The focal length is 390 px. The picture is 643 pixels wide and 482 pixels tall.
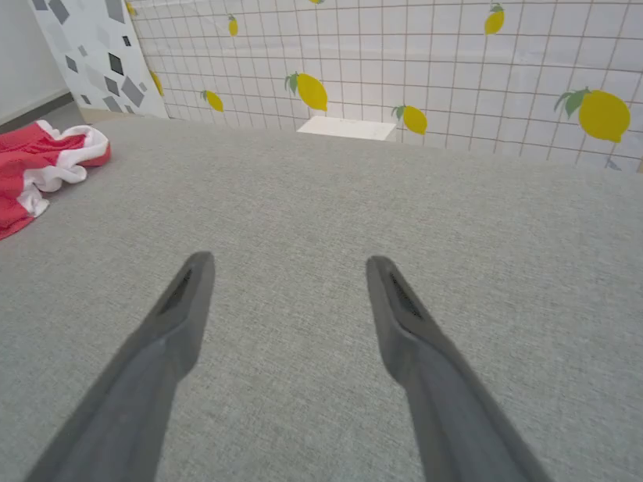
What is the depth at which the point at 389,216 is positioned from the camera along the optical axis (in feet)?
0.941

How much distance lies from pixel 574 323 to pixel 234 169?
0.283 m

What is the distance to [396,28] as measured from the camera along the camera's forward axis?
0.757 m

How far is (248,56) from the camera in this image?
943mm

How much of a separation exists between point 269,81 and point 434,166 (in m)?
0.747

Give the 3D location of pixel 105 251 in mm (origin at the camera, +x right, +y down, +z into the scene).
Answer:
(-167, 8, 285)

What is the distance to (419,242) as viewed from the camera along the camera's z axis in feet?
0.857

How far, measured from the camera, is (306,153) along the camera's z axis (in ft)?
1.245

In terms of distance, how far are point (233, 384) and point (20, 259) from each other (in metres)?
0.231

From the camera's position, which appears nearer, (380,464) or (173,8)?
(380,464)

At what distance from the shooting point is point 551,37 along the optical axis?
662 mm

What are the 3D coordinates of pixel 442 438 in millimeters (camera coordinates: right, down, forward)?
(21, 34, 70)

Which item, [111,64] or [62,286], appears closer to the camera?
[62,286]

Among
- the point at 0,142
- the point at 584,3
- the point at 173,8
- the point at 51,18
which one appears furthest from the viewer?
the point at 51,18

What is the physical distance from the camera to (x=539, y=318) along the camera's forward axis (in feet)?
0.695

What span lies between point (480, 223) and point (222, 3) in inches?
35.11

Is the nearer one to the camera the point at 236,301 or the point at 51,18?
the point at 236,301

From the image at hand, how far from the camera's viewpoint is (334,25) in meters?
0.804

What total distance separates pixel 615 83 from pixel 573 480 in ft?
2.384

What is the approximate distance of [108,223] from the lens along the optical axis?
313 millimetres

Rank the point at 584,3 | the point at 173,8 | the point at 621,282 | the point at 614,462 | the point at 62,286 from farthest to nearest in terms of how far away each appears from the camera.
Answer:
the point at 173,8 > the point at 584,3 > the point at 62,286 > the point at 621,282 > the point at 614,462

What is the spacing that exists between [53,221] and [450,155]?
1.191ft

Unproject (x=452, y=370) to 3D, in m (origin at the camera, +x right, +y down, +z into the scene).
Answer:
(0.025, 0.025, 0.079)
